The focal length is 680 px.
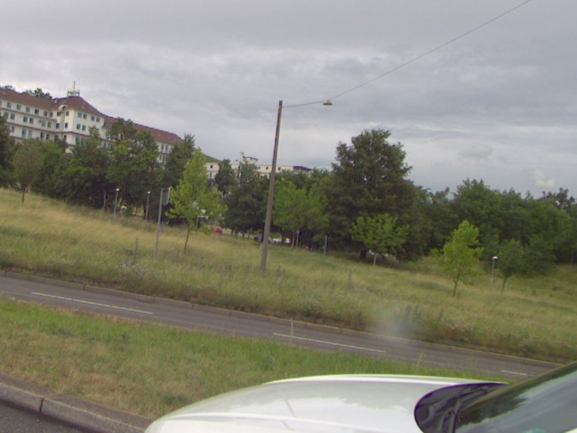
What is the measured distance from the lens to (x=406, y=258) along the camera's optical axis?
3091 inches

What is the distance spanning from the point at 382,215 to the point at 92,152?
108 feet

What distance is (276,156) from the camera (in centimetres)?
4339

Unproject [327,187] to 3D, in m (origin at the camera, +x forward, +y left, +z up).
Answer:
(80.18, -4.31, 3.22)

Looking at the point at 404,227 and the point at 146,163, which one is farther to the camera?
the point at 146,163

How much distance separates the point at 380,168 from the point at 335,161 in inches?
213

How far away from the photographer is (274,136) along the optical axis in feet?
142

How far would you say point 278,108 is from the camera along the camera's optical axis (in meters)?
43.5

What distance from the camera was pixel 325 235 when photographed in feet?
255

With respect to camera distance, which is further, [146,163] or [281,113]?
[146,163]

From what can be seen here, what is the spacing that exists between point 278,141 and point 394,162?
3730 centimetres

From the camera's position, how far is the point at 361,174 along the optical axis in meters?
78.5

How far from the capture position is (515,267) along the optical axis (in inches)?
2941

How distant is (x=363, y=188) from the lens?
76999 millimetres

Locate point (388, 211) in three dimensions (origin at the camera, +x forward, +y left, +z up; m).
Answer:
(78.83, -10.77, 0.46)

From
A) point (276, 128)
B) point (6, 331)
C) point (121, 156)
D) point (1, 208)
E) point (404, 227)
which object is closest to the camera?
point (6, 331)

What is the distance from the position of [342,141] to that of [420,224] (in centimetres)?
1230

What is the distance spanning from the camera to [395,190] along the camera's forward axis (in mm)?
78450

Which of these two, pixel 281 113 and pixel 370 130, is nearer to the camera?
pixel 281 113

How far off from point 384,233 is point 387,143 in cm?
1278

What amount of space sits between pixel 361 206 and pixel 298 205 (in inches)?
386

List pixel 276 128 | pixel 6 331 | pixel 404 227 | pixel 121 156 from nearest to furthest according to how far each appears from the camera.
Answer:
pixel 6 331, pixel 276 128, pixel 404 227, pixel 121 156

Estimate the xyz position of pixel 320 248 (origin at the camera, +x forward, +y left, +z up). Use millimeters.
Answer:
(77371, -3341, -3421)
